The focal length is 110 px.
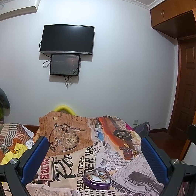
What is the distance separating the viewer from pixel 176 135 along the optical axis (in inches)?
68.10

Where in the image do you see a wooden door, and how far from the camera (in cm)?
(189, 86), 155.5 cm

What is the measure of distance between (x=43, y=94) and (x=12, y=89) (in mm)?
532

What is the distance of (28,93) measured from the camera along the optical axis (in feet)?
4.710

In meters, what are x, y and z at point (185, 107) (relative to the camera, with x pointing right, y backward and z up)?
(1.601, -1.634, -0.147)

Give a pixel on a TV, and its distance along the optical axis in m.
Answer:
(66, 39), 1.365 m

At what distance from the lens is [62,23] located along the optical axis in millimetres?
1362

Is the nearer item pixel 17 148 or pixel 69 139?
pixel 17 148

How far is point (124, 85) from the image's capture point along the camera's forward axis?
174.0 cm

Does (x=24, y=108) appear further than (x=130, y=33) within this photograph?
No

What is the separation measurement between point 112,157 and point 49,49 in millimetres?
1457

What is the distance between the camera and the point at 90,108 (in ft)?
5.546

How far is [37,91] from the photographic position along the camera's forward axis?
1466mm

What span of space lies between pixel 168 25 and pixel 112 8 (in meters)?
0.992

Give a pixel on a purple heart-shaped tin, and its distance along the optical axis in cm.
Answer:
(97, 179), 32.7 cm

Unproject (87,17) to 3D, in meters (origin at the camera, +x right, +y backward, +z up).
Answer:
(-0.145, -1.417, 1.246)

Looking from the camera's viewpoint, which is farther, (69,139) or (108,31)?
(108,31)

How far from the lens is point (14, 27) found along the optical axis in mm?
1172

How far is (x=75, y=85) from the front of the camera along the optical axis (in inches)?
62.15

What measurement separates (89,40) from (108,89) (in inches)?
30.13
